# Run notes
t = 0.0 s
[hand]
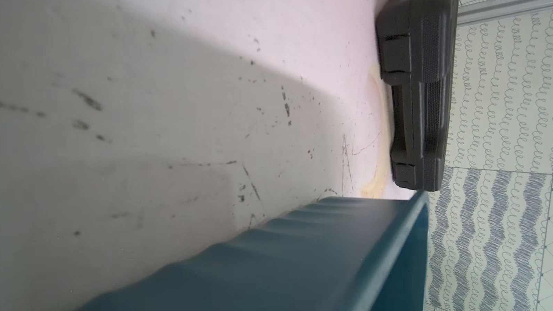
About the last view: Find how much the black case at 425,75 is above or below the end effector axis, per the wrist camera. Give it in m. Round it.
0.06 up
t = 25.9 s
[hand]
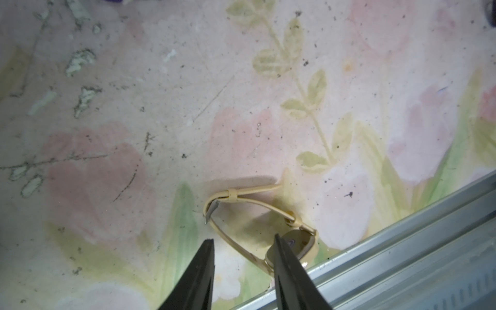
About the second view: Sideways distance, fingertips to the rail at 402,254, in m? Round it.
0.15 right
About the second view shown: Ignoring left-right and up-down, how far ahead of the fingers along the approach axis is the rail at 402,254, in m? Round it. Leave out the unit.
0.04
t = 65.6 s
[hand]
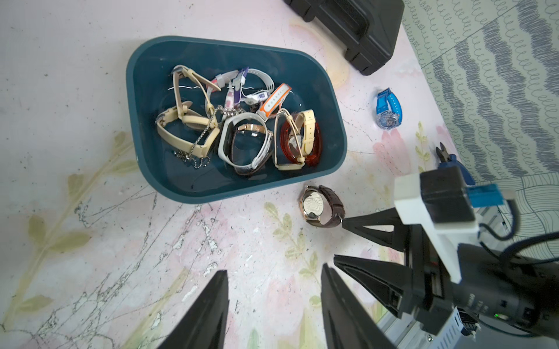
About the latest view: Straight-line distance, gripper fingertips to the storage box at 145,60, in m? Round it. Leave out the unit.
0.22
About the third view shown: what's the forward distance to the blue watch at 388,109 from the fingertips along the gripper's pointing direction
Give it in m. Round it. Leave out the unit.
0.36
